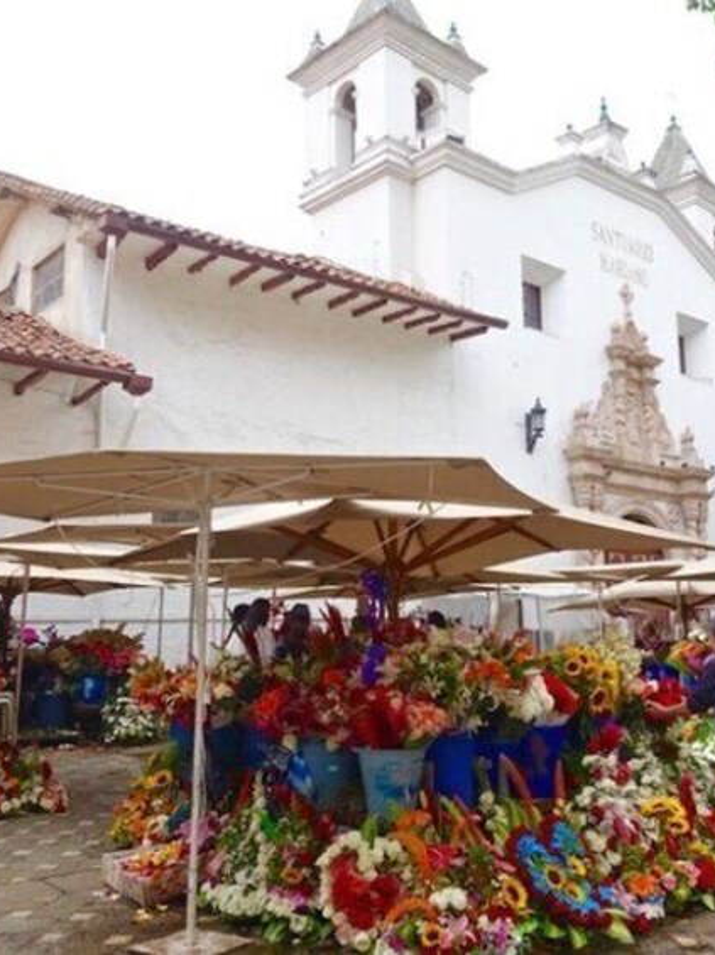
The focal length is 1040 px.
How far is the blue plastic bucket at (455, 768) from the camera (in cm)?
506.6
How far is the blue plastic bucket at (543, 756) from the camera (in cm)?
540.2
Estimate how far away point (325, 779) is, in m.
5.148
